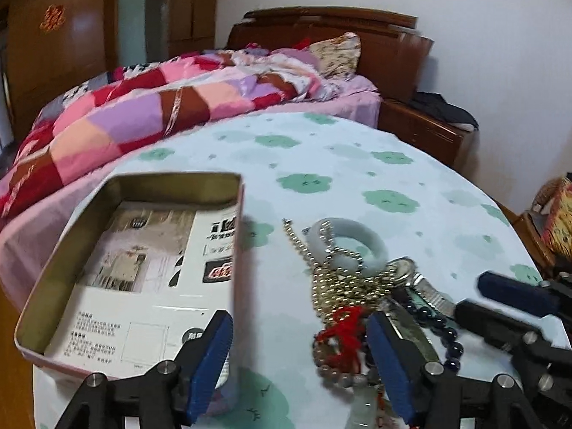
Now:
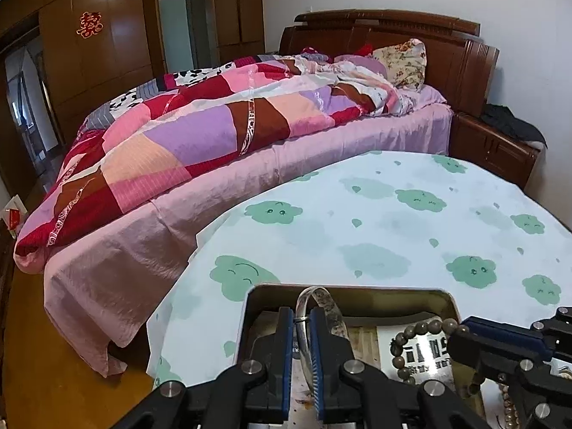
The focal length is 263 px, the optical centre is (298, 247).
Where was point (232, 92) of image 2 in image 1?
[166, 82]
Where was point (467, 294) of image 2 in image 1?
[290, 196]
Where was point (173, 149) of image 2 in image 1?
[108, 129]
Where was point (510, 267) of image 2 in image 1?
[351, 183]
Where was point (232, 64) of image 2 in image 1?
[178, 58]
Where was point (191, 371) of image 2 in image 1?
hidden
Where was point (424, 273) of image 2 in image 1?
[253, 183]
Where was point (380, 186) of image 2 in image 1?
[244, 134]
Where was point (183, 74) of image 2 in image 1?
[132, 67]
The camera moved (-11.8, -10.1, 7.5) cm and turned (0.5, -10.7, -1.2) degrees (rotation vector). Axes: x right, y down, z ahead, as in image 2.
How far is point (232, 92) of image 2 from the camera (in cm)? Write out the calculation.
Same point in image 1: (166, 82)
Lens distortion: too large to triangulate
Depth ≈ 86.3 cm
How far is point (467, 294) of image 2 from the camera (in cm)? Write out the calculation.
Same point in image 1: (290, 196)
Lens distortion: too large to triangulate
Depth ≈ 21.5 cm
